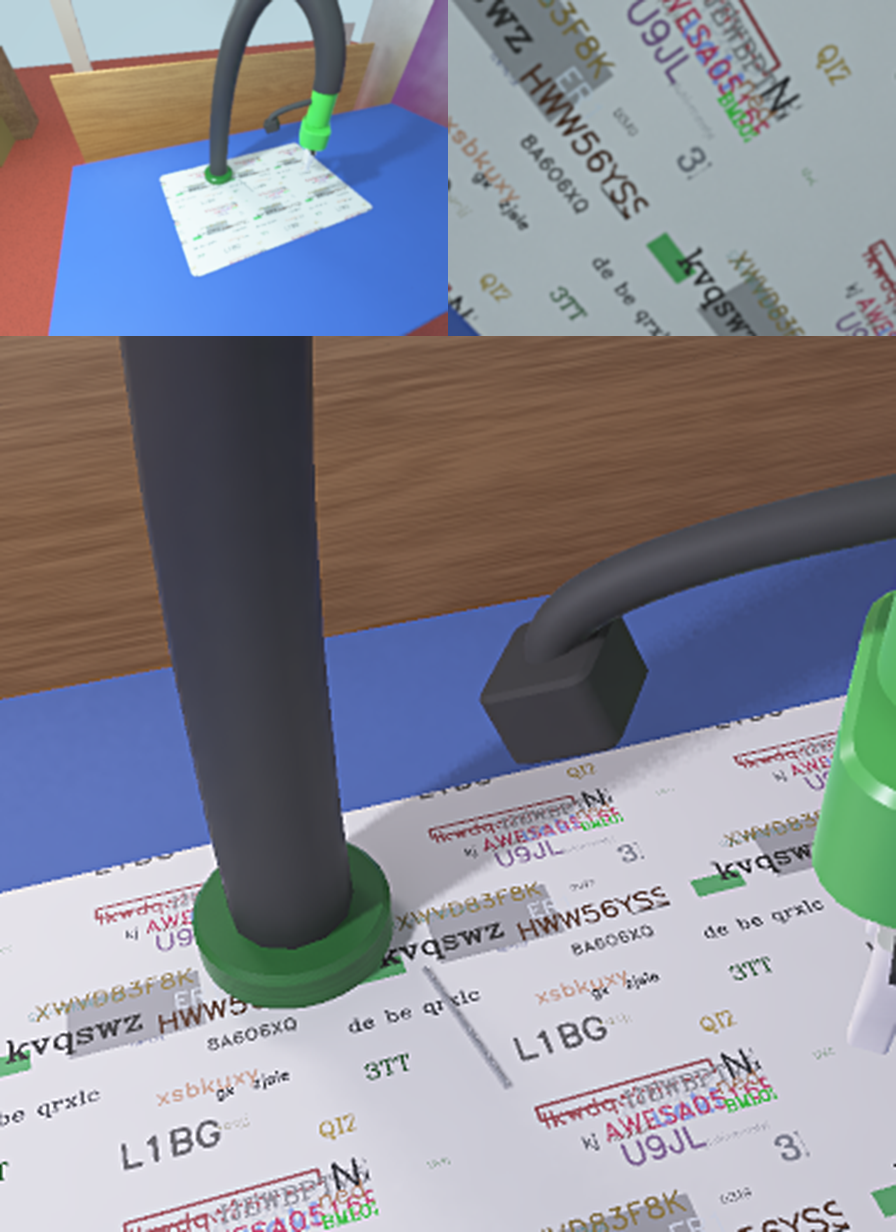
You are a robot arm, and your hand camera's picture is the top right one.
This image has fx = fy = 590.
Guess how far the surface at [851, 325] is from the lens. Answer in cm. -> 27.0 centimetres.
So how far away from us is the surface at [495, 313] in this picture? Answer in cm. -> 25.2 centimetres.
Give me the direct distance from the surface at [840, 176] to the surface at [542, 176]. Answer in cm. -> 11.9 centimetres.
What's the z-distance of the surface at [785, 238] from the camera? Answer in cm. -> 25.1 centimetres.
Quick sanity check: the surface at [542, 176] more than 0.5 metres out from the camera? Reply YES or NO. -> NO.
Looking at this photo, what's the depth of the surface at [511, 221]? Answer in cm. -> 23.7 centimetres.
